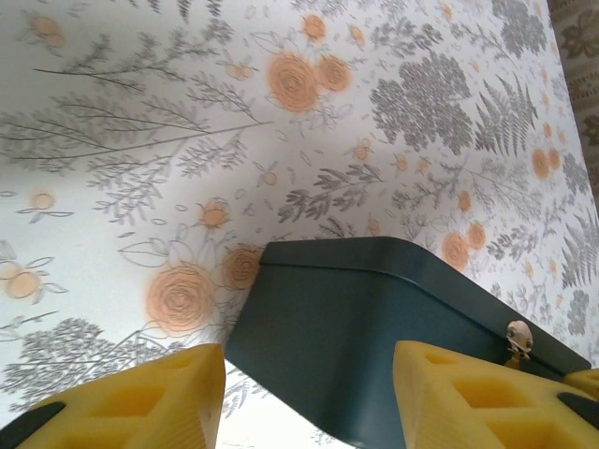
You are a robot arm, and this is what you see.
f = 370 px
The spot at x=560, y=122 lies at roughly 50.6 centimetres from the camera.
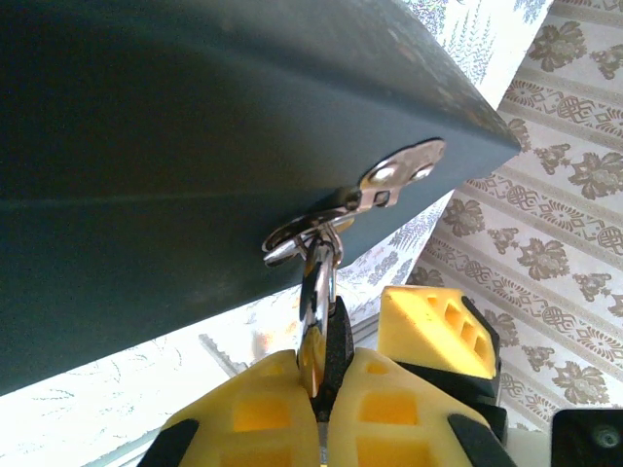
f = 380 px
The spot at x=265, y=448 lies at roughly 5.8 centimetres from the camera.
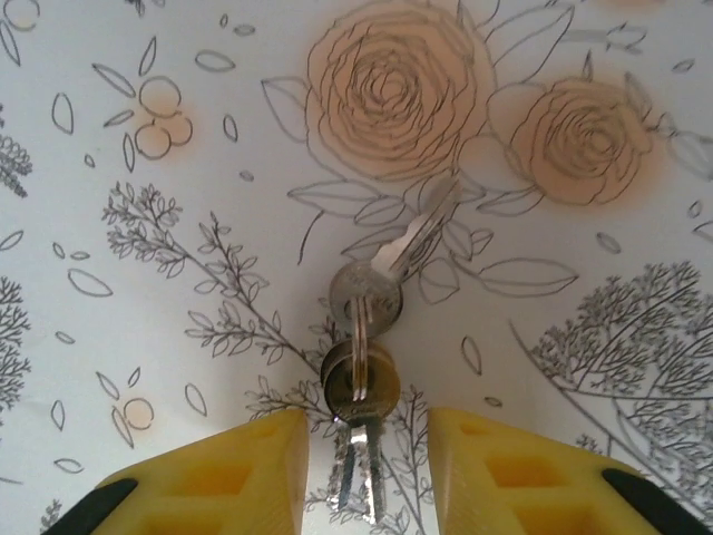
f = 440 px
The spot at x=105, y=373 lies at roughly 10.0 centimetres from the camera.
